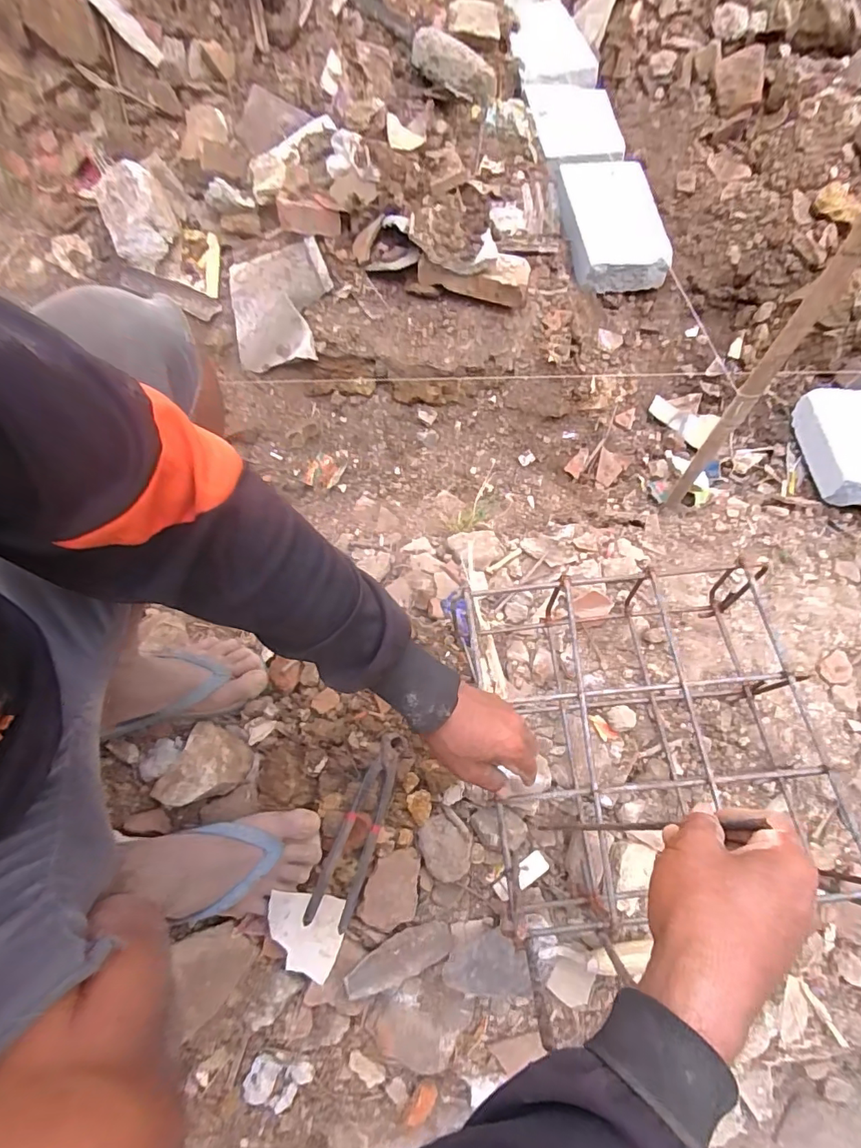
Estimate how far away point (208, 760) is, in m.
0.602
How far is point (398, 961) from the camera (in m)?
0.581
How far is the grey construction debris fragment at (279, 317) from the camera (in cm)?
95.6
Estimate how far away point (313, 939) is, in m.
0.567
